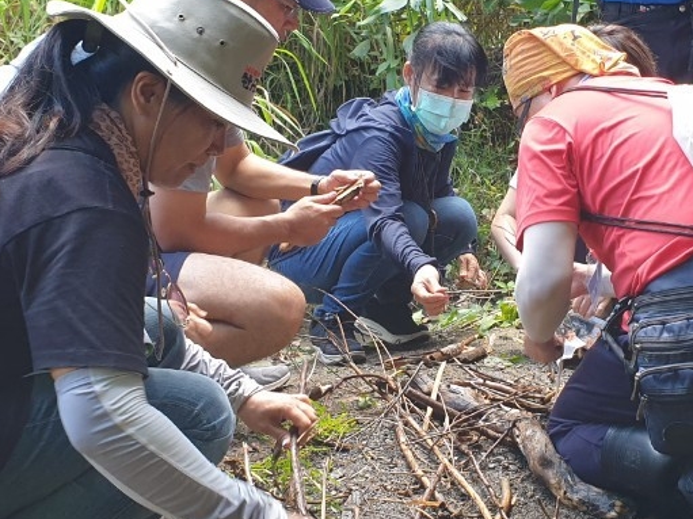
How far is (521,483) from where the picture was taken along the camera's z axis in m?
3.19

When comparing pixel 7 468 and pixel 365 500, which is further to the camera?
pixel 365 500

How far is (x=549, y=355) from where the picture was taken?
295 cm

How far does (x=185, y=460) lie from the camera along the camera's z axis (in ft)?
6.32

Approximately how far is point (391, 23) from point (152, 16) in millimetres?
3627

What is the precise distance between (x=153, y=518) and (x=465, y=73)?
2.21m

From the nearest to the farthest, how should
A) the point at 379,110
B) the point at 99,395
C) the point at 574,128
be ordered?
the point at 99,395
the point at 574,128
the point at 379,110

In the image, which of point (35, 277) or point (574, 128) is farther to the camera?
point (574, 128)

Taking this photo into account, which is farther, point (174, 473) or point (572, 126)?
point (572, 126)

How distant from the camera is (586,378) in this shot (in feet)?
10.0

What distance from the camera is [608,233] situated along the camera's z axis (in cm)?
279

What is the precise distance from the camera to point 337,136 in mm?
4401

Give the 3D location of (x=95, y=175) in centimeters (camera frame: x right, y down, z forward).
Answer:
(-37, -13, 193)

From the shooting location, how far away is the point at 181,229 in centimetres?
342

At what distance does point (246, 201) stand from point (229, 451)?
93 centimetres

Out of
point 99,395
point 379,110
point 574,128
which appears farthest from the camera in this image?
point 379,110

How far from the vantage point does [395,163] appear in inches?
166

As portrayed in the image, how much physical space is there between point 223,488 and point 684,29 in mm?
3151

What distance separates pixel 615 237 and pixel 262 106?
269 cm

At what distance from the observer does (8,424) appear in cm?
215

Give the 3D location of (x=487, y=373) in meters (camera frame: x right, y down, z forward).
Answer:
(0.44, 0.36, 3.90)

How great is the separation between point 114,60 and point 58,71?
9 centimetres

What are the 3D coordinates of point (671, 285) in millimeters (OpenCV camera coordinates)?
(700, 56, 2653)
